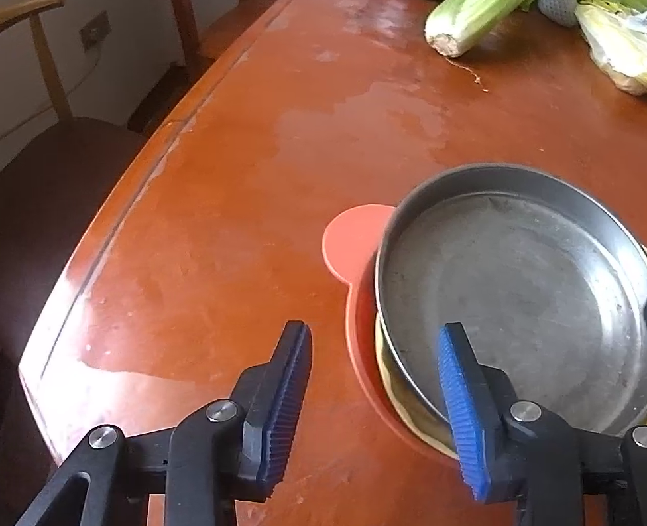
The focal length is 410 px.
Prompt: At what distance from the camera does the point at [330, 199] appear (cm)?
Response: The point at [330, 199] sits about 22.3 cm away.

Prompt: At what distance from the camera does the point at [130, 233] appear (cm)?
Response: The point at [130, 233] sits about 20.4 cm away.

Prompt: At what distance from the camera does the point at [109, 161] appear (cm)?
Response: The point at [109, 161] sits about 62.8 cm away.

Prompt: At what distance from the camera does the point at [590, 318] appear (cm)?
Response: The point at [590, 318] sits about 15.7 cm away.

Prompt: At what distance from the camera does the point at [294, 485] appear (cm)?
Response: The point at [294, 485] sits about 14.6 cm away.

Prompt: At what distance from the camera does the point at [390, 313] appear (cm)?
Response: The point at [390, 313] sits about 15.1 cm away.

